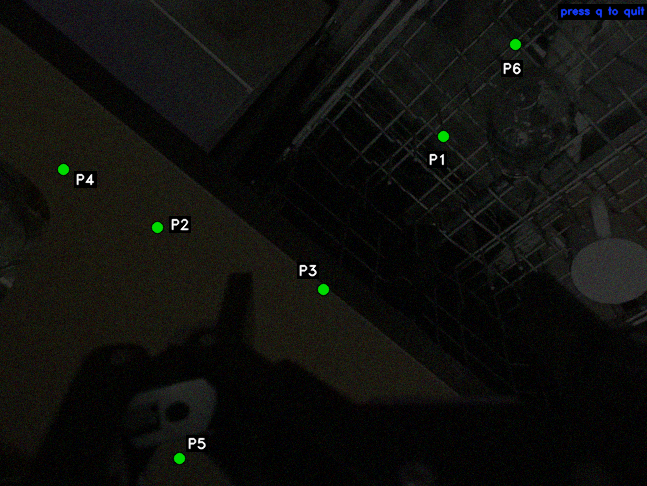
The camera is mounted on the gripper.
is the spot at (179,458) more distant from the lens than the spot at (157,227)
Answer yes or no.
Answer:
yes
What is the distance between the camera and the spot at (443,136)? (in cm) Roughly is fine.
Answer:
63 cm
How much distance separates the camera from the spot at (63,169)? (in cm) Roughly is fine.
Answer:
35 cm
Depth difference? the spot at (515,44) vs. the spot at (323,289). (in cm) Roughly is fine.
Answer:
19 cm
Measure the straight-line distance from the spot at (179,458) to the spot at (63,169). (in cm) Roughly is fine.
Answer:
35 cm
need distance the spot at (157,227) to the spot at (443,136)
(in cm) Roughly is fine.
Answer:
40 cm
